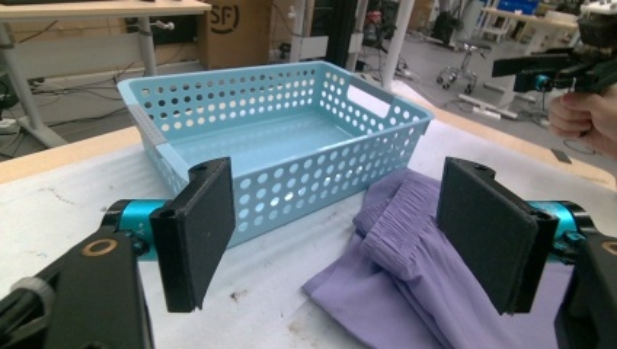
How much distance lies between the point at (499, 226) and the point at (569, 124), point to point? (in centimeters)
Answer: Roughly 44.6 centimeters
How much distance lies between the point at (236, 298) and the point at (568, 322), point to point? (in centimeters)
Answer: Roughly 21.3 centimeters
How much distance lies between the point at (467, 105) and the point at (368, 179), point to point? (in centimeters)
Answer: Roughly 278.3 centimeters
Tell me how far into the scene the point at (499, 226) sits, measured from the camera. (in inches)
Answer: Roughly 3.1 inches
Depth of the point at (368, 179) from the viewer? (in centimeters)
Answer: Roughly 36.4 centimeters
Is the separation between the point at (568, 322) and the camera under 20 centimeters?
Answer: Yes
